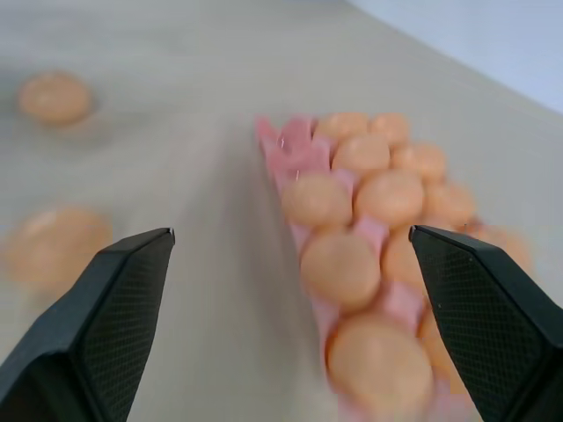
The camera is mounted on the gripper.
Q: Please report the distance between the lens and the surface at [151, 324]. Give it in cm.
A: approximately 8.2 centimetres
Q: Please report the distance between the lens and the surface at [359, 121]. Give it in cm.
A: approximately 27.7 centimetres
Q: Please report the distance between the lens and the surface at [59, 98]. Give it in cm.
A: approximately 26.8 centimetres
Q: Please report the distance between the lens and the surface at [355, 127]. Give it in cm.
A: approximately 27.3 centimetres
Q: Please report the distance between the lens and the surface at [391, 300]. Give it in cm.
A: approximately 17.1 centimetres
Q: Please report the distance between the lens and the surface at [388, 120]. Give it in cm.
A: approximately 29.2 centimetres
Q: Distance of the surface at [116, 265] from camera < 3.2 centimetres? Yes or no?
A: no
